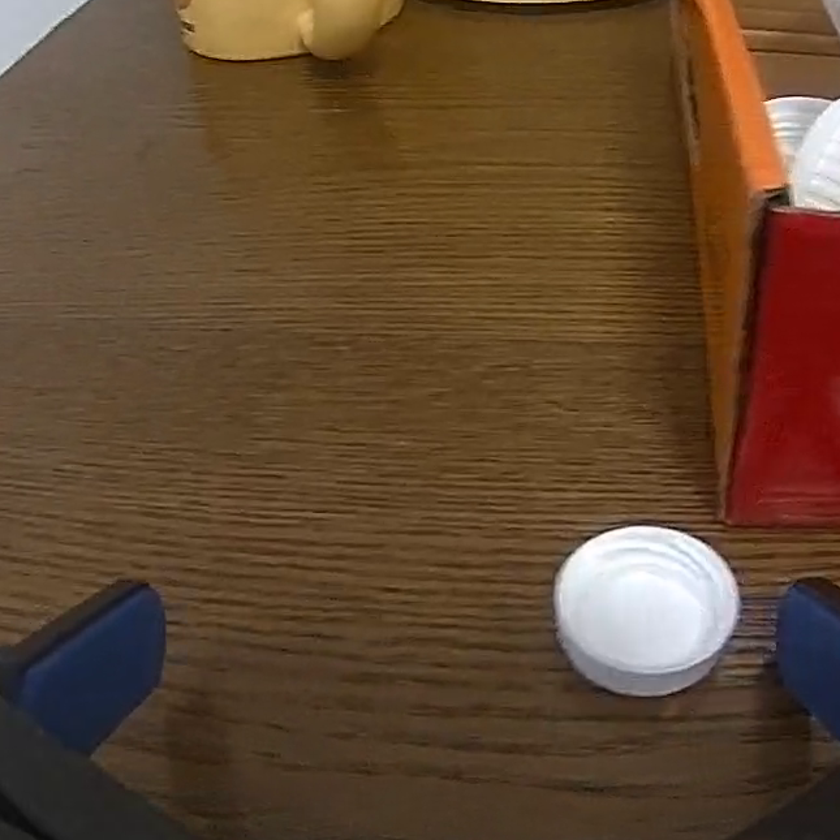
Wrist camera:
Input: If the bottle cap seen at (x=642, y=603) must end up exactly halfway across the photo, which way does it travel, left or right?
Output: left
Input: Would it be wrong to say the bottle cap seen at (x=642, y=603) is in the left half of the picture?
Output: yes
